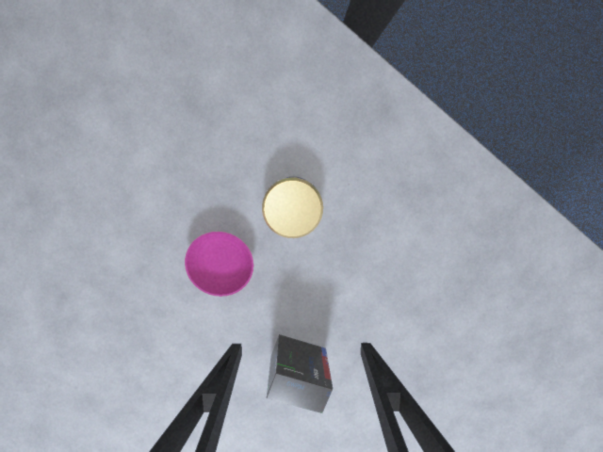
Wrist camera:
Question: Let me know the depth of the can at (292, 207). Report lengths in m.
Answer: 0.41 metres

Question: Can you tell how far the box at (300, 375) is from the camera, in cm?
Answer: 41 centimetres

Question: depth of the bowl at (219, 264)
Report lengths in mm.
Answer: 456 millimetres

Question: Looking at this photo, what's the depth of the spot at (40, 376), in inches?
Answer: 19 inches

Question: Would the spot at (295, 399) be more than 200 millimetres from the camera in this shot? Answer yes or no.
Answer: yes

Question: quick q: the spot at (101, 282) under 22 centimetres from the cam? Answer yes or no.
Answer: no

